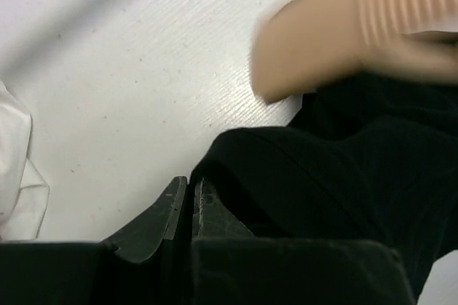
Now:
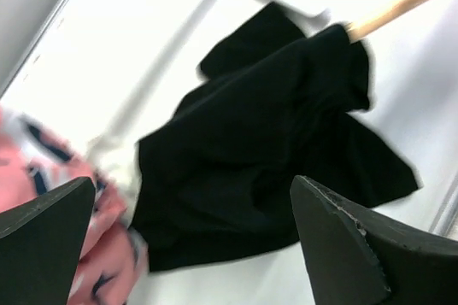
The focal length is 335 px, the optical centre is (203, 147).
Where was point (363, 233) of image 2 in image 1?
on the gripper
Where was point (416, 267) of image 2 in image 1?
on the gripper
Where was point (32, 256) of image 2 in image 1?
on the gripper
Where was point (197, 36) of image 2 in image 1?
out of view
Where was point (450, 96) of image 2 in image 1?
out of view
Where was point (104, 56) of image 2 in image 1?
out of view
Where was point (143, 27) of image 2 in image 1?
out of view
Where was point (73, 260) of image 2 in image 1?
on the gripper
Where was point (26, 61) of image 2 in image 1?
out of view
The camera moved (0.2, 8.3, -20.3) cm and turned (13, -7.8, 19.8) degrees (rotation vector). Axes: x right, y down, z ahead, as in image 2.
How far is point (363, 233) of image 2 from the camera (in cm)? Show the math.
In image 1: it moves with the camera, so can't triangulate
Depth ≈ 8.3 cm
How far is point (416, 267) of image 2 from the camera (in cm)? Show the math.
In image 1: it moves with the camera, so can't triangulate
Depth ≈ 6.3 cm
